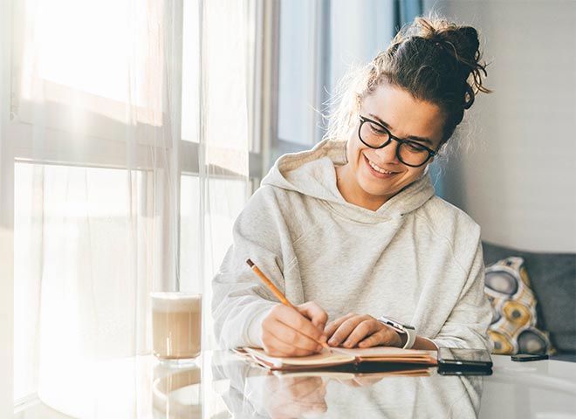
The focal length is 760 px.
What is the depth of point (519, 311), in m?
3.041
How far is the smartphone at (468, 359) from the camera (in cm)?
112.6
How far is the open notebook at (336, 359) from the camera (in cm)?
105.0
